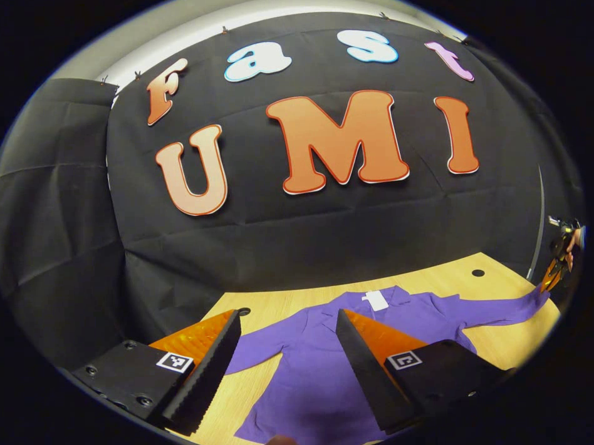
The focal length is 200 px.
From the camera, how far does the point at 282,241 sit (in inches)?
27.91

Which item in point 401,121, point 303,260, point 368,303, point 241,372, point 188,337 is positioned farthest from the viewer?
point 303,260

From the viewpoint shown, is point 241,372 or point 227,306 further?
point 227,306

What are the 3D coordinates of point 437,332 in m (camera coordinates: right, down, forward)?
(0.366, 0.313, 0.339)

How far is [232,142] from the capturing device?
1.898 ft

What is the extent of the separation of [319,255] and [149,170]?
2.672 feet

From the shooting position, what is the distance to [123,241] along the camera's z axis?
2.362 ft

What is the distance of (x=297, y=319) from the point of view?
60.5 cm

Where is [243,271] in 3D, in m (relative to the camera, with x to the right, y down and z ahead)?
(-0.225, 0.238, 0.801)

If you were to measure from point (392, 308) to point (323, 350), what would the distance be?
0.876 ft

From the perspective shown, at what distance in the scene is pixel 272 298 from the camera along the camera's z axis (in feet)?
2.535

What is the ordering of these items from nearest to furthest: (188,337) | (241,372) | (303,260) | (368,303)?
(188,337), (241,372), (368,303), (303,260)

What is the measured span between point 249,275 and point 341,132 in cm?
70.4

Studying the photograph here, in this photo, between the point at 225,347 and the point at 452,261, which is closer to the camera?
the point at 225,347

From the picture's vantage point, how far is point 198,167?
2.075 ft

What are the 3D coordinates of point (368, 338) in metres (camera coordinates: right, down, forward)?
(0.046, 0.080, 0.099)

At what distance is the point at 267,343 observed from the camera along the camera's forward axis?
491 mm

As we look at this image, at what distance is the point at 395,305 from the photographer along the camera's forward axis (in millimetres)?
536

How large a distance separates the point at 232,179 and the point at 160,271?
26.50 inches

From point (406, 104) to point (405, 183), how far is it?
0.295 meters

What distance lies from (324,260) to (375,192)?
0.336 metres

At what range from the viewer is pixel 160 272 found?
81.0 cm

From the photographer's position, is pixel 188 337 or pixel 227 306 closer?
pixel 188 337
